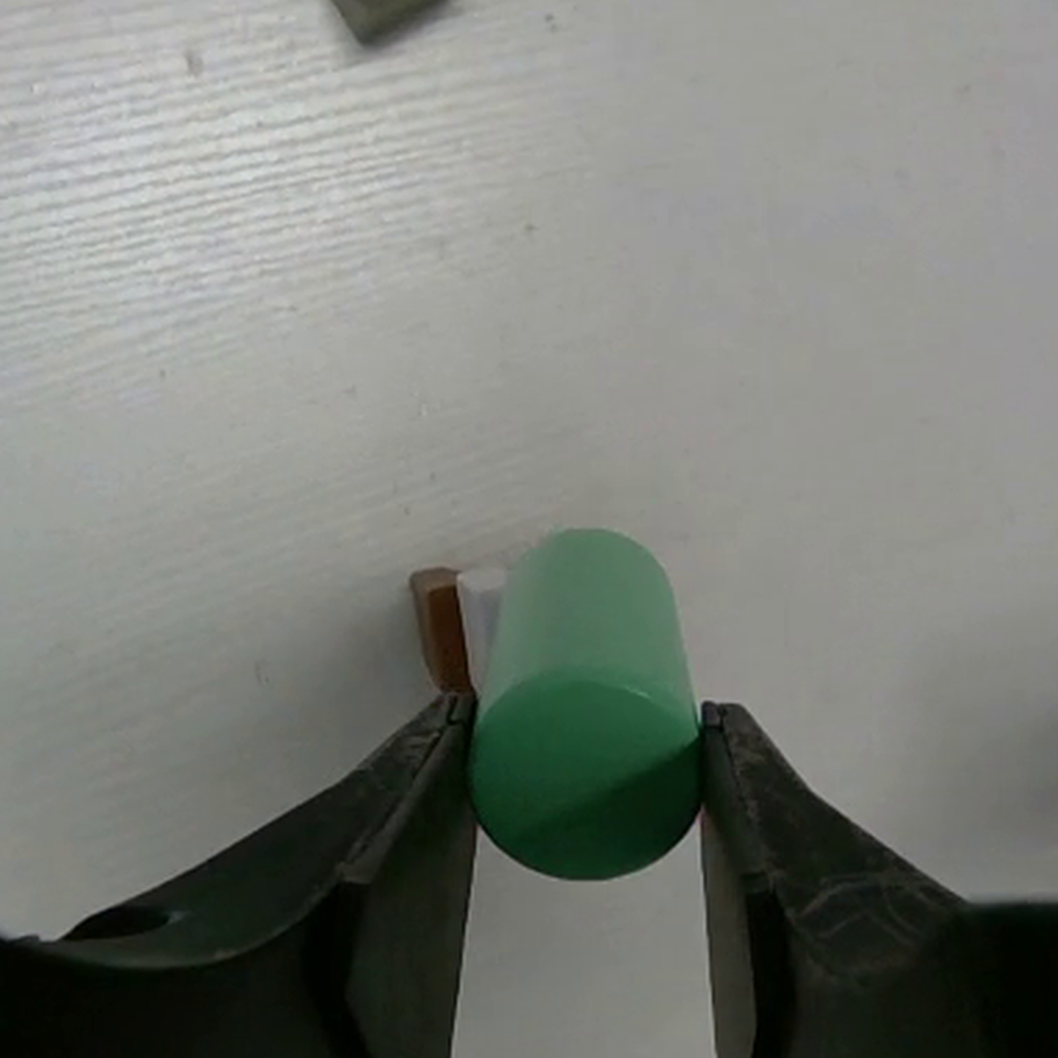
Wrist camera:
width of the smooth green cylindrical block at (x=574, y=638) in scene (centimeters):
2.6
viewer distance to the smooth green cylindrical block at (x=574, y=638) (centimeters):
13.8
